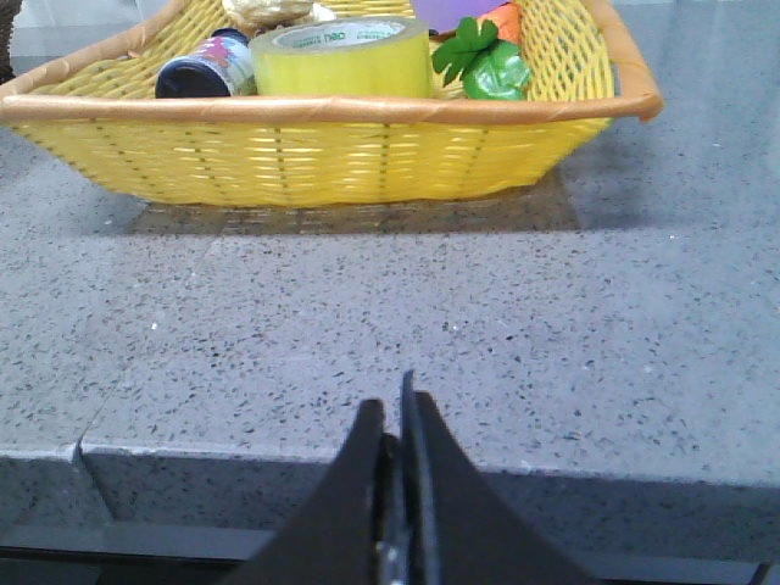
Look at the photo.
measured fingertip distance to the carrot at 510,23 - 0.38 m
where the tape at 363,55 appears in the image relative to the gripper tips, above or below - above
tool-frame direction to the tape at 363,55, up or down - up
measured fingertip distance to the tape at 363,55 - 0.26 m
